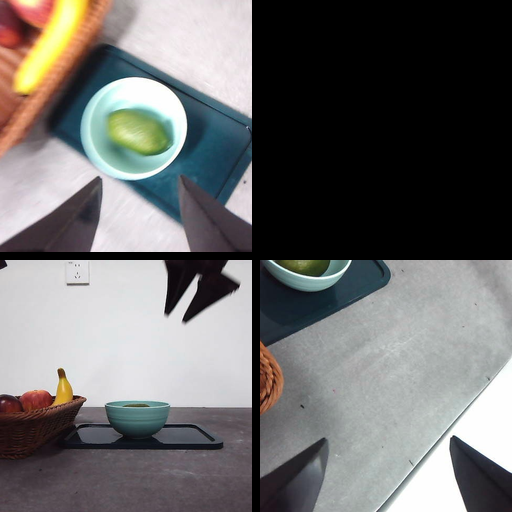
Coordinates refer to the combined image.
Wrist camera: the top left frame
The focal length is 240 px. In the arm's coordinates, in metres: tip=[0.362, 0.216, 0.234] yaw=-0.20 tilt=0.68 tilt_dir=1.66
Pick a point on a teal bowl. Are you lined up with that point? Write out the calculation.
Teal bowl: pixel (124, 164)
Going straight down, the gripper lands at: (172, 190)
Error right in the picture ≈ -0.056 m
Error up in the picture ≈ 0.028 m
Picture right, in the arm's axes = (cos(yaw), sin(yaw)) = (cos(-0.20), sin(-0.20)) = (0.980, -0.199)
Picture up, in the arm's axes = (-sin(yaw), cos(yaw)) = (0.199, 0.980)
Move = error right × picture right + error up × picture up = -0.056 × (0.980, -0.199) + 0.028 × (0.199, 0.980) = (-0.049, 0.039) m
Target = tip + move = (0.362, 0.216) + (-0.049, 0.039) = (0.313, 0.255) m
Length of the move = √((-0.049)² + 0.039²) = 0.063 m
Lined up (within 0.02 m)? 0.063 ≥ 0.02, so no
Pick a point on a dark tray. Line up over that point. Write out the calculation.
Dark tray: pixel (221, 153)
Going straight down, the gripper lands at: (172, 190)
Error right in the picture ≈ 0.062 m
Error up in the picture ≈ 0.046 m
Picture right, in the arm's axes = (cos(yaw), sin(yaw)) = (cos(-0.20), sin(-0.20)) = (0.980, -0.199)
Picture up, in the arm's axes = (-sin(yaw), cos(yaw)) = (0.199, 0.980)
Move = error right × picture right + error up × picture up = 0.062 × (0.980, -0.199) + 0.046 × (0.199, 0.980) = (0.070, 0.033) m
Target = tip + move = (0.362, 0.216) + (0.070, 0.033) = (0.432, 0.249) m
Length of the move = √(0.070² + 0.033²) = 0.077 m
Lined up before moving (within 0.02 m)? 0.077 ≥ 0.02, so no
